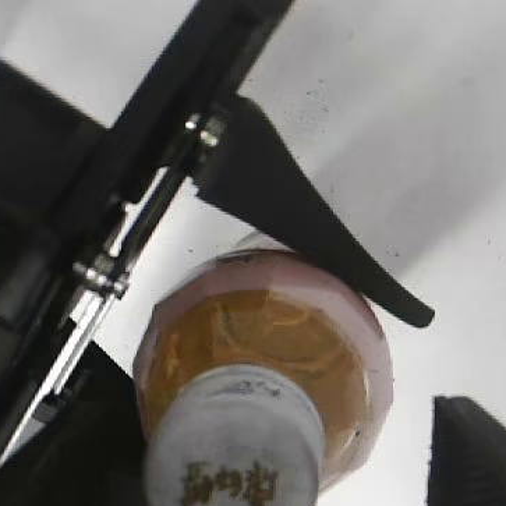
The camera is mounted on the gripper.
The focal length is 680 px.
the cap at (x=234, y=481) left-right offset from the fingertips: Left: 0.006 m
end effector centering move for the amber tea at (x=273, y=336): Right: 0.001 m / up: 0.009 m
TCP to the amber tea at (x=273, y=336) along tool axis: 0.028 m
